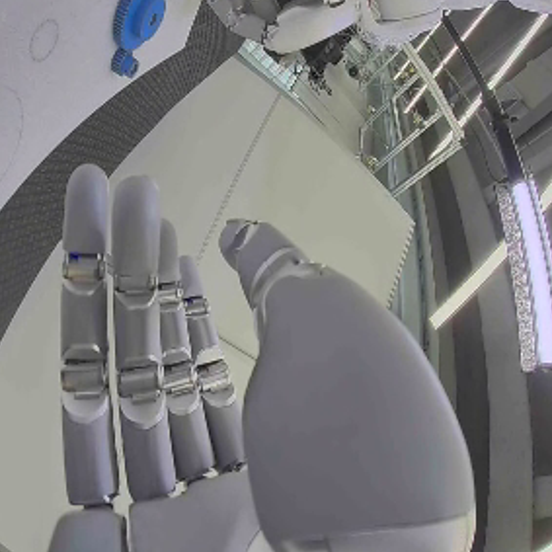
Question: Distance of the point at (133, 166) from camera < 40 centimeters?
Answer: No.

Question: Roughly how far is the point at (469, 211) from the point at (55, 303) in the actual scene in centimeters?
Answer: Approx. 343.2 centimeters.

Question: Quick check: how far is the point at (110, 57) from the point at (164, 184) in centimeters?
Answer: Approx. 98.1 centimeters.

Question: Tell me the distance from the camera to the point at (110, 57). Use centimeters.
Answer: Approx. 18.9 centimeters.

Question: Compute the norm of the vector from the point at (231, 141) to the point at (490, 211). Use centimeters.
Answer: Approx. 267.5 centimeters.

Question: What's the z-distance of the point at (469, 211) from the camera in centimeters?
Answer: Approx. 243.5 centimeters.

